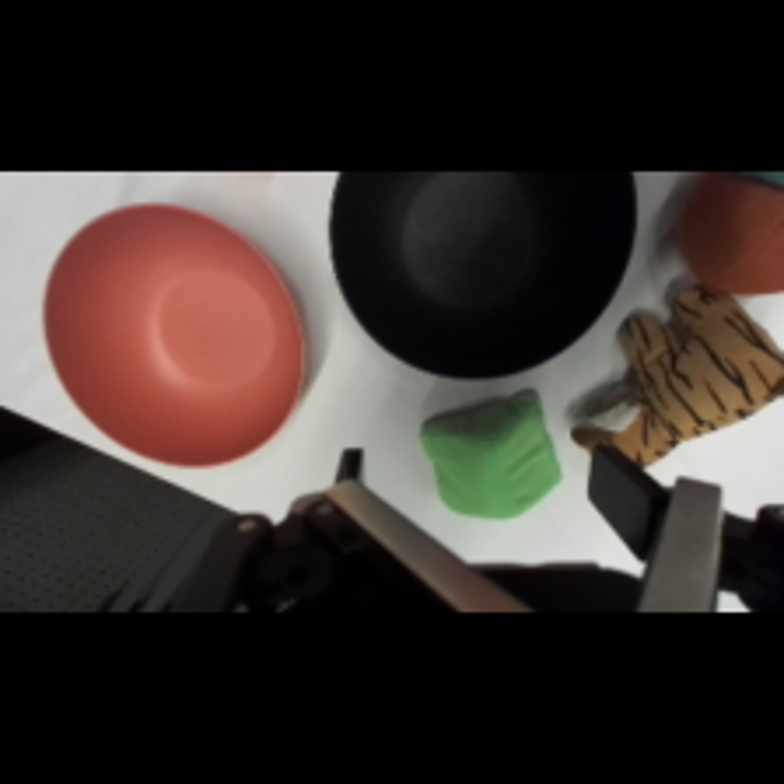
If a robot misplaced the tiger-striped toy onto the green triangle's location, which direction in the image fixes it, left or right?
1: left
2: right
2
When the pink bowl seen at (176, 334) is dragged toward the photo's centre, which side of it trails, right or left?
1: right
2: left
2
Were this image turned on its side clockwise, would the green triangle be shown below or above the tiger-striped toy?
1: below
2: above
2
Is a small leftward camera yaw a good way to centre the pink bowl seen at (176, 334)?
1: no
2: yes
2
